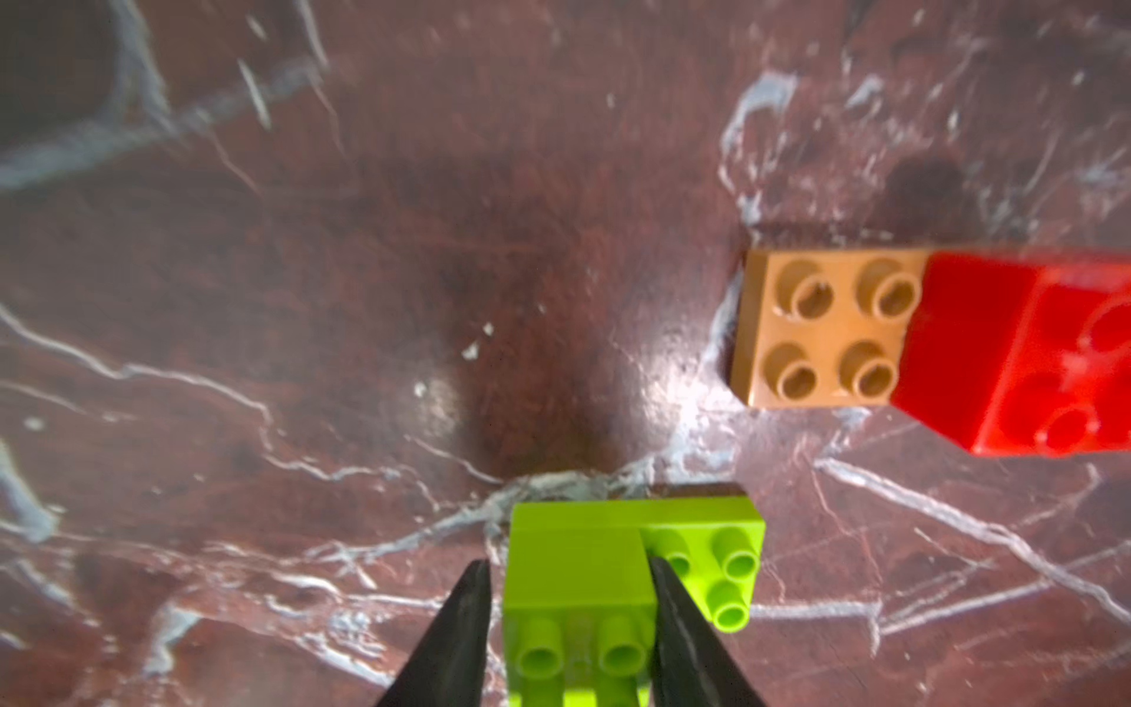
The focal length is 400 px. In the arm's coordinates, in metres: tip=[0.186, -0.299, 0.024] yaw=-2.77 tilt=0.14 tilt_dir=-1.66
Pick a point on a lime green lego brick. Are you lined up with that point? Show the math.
Lime green lego brick: at (575, 582)
Spot straight below the gripper: (563, 576)
Offset right in the image ≈ 0.002 m
Offset up in the image ≈ 0.009 m
Image right, in the arm's axes = (cos(yaw), sin(yaw)) = (cos(-2.77), sin(-2.77)) = (-0.932, -0.363)
Image up, in the arm's axes = (-sin(yaw), cos(yaw)) = (0.363, -0.932)
Move = offset right * image right + offset up * image up = 0.002 * (-0.932, -0.363) + 0.009 * (0.363, -0.932) = (0.001, -0.009) m
Goal = tip + move = (0.186, -0.299) + (0.001, -0.009) = (0.187, -0.308) m
Length of the move = sqrt(0.001^2 + (-0.009)^2) = 0.009 m
Lined up (within 0.02 m)? 0.009 < 0.02, so yes
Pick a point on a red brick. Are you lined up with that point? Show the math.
Red brick: at (1028, 355)
Spot straight below the gripper: (563, 576)
Offset right in the image ≈ 0.076 m
Offset up in the image ≈ 0.057 m
Image right, in the arm's axes = (cos(yaw), sin(yaw)) = (cos(-2.77), sin(-2.77)) = (-0.932, -0.363)
Image up, in the arm's axes = (-sin(yaw), cos(yaw)) = (0.363, -0.932)
Move = offset right * image right + offset up * image up = 0.076 * (-0.932, -0.363) + 0.057 * (0.363, -0.932) = (-0.050, -0.081) m
Goal = tip + move = (0.186, -0.299) + (-0.050, -0.081) = (0.136, -0.380) m
Length of the move = sqrt((-0.050)^2 + (-0.081)^2) = 0.095 m
Lined up (within 0.02 m)? 0.095 >= 0.02, so no
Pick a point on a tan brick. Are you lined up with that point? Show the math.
Tan brick: at (820, 330)
Spot straight below the gripper: (563, 576)
Offset right in the image ≈ 0.054 m
Offset up in the image ≈ 0.056 m
Image right, in the arm's axes = (cos(yaw), sin(yaw)) = (cos(-2.77), sin(-2.77)) = (-0.932, -0.363)
Image up, in the arm's axes = (-sin(yaw), cos(yaw)) = (0.363, -0.932)
Move = offset right * image right + offset up * image up = 0.054 * (-0.932, -0.363) + 0.056 * (0.363, -0.932) = (-0.030, -0.072) m
Goal = tip + move = (0.186, -0.299) + (-0.030, -0.072) = (0.156, -0.371) m
Length of the move = sqrt((-0.030)^2 + (-0.072)^2) = 0.078 m
Lined up (within 0.02 m)? 0.078 >= 0.02, so no
